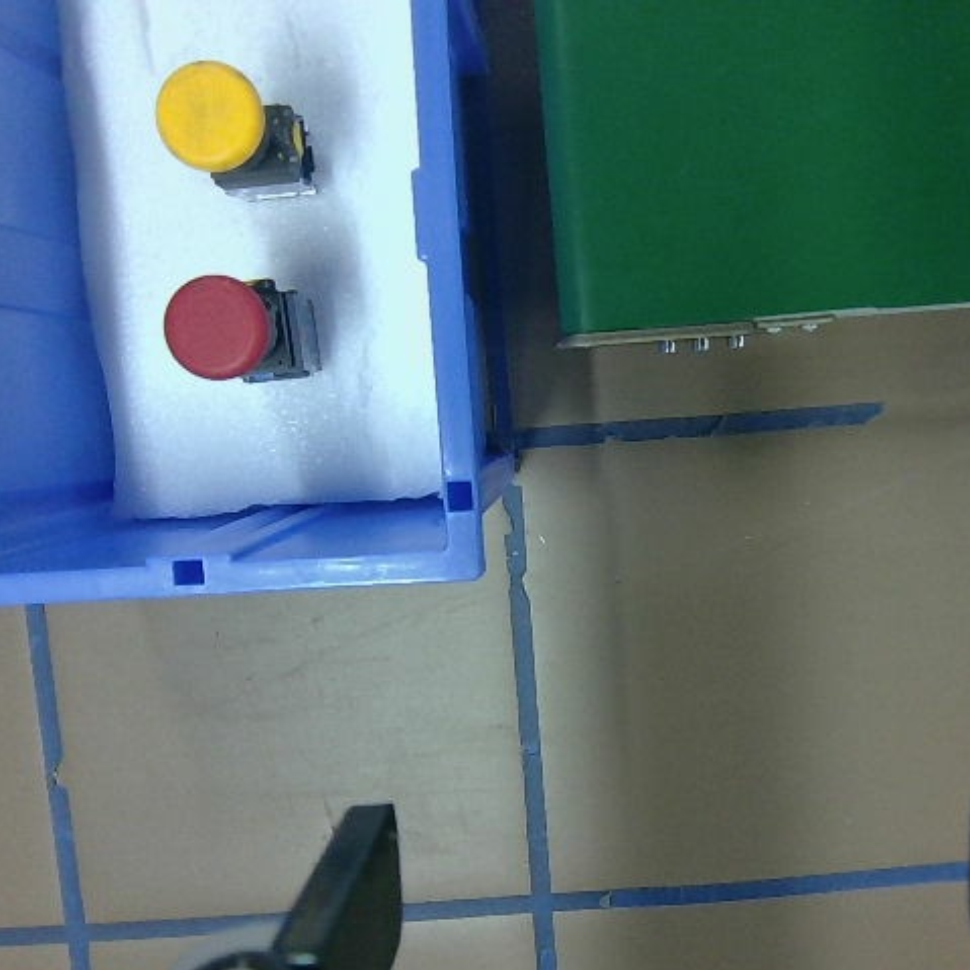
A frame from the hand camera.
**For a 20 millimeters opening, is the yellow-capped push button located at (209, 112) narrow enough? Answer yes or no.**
No

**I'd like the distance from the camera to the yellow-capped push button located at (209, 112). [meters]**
0.34 meters

